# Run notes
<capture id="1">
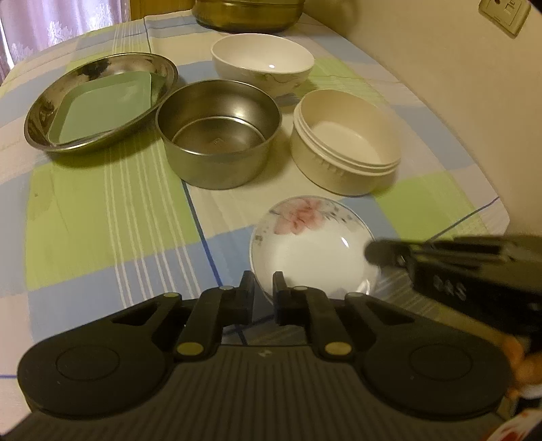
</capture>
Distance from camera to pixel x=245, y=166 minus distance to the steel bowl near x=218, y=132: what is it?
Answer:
-4.9 cm
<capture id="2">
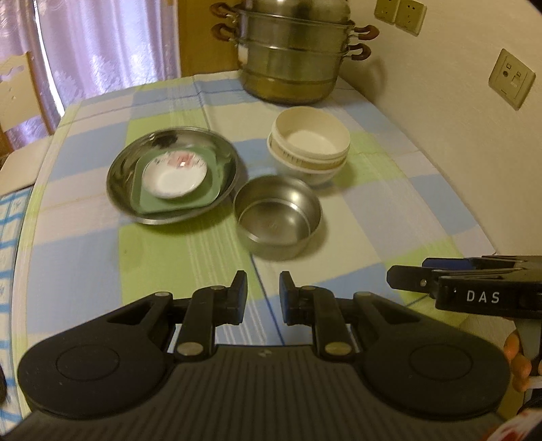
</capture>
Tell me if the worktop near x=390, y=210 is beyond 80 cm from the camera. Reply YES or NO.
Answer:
NO
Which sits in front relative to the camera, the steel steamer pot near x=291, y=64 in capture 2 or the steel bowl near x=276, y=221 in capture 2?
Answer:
the steel bowl
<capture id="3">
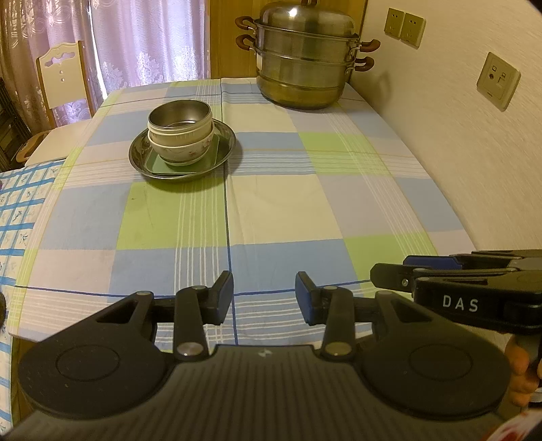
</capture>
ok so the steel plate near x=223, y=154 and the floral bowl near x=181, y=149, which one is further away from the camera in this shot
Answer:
the steel plate
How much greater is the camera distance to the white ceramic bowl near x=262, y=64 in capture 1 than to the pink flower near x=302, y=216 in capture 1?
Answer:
10.3 cm
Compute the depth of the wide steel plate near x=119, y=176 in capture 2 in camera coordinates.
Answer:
35.4 cm
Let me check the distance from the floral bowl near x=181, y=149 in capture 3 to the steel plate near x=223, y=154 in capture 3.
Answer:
9.6 cm
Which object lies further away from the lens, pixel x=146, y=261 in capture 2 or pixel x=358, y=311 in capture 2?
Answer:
pixel x=146, y=261 in capture 2
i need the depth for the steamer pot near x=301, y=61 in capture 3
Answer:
52.2 cm
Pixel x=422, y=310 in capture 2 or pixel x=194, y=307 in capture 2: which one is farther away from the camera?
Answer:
pixel x=422, y=310 in capture 2
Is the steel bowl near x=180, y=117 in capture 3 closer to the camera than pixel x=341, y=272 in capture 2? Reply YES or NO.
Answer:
NO
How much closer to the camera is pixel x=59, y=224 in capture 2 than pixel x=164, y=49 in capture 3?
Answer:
99.3 cm
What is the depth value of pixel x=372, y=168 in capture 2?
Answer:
45.8 cm
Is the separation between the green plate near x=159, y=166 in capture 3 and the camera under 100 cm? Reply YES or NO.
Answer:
YES
